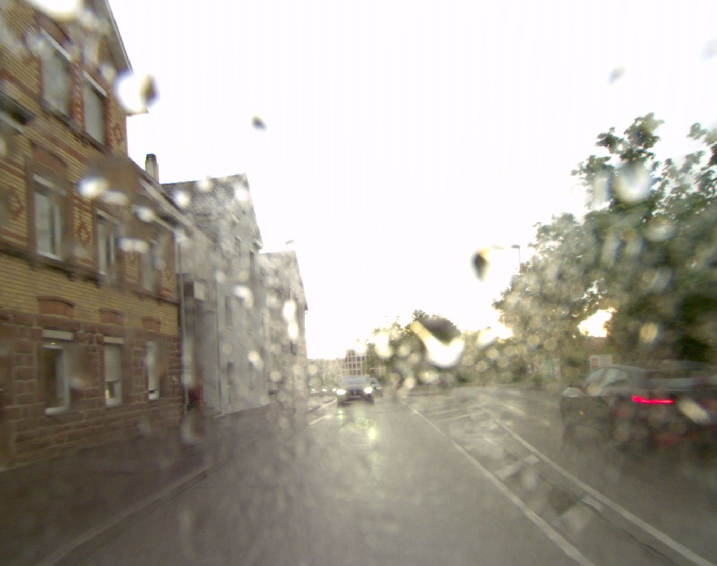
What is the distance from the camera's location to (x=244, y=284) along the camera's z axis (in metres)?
21.0

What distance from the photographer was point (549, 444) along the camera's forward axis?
9.07 meters

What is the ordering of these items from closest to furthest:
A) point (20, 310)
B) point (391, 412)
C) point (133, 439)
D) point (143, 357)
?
point (20, 310) → point (133, 439) → point (143, 357) → point (391, 412)

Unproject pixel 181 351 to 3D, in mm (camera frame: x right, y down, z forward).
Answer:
(-5385, 2050, 13612)

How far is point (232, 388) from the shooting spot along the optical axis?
60.8 ft

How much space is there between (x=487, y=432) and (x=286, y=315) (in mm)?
21490

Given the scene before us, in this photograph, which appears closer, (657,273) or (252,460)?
(252,460)

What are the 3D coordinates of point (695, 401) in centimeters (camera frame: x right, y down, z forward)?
(448, 162, 654)

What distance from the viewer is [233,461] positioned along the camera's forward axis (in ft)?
25.5

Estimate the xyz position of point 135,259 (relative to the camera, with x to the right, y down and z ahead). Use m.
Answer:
(-5.68, -0.56, 11.77)

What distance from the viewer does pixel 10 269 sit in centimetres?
759

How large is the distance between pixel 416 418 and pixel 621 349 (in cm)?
835

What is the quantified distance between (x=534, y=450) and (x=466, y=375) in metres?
63.7

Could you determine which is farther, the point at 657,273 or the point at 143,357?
the point at 657,273

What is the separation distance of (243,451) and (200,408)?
21.5ft

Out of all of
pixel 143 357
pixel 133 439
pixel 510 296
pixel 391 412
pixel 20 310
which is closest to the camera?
pixel 20 310

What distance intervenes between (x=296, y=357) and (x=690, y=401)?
24.4m

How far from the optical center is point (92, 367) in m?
9.20

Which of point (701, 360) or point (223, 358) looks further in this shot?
point (223, 358)

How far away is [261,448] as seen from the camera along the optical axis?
9621 mm

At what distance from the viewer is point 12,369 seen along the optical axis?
281 inches

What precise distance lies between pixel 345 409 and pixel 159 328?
29.2 ft

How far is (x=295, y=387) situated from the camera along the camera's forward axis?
94.5 feet
